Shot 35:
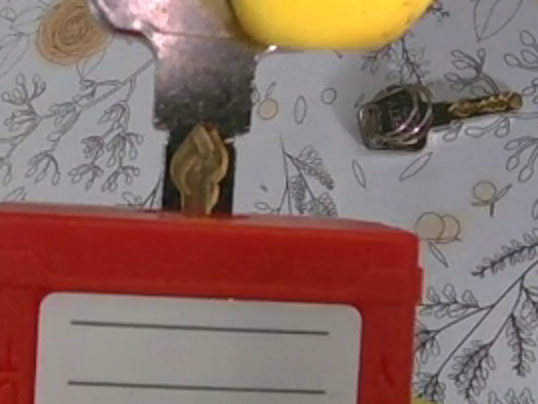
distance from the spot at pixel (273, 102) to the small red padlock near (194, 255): 23 cm
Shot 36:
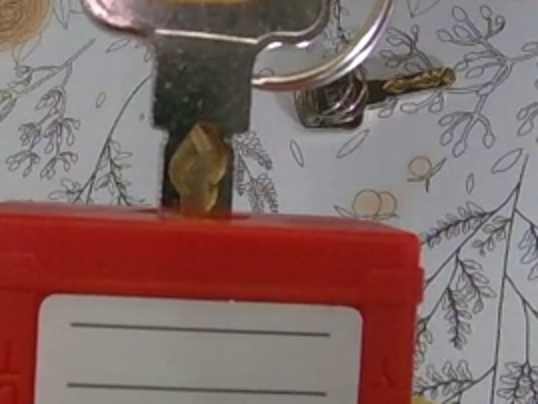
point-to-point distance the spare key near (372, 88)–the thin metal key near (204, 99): 20 cm
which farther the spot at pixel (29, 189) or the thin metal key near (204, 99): the spot at pixel (29, 189)
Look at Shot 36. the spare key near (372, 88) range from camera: 27 cm
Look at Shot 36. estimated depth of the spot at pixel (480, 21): 27 cm
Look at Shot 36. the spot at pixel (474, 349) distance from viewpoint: 23 cm
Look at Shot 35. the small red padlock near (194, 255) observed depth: 6 cm
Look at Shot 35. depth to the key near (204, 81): 7 cm
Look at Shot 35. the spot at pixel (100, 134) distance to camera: 31 cm
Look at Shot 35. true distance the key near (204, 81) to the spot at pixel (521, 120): 21 cm
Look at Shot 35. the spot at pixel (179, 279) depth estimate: 6 cm
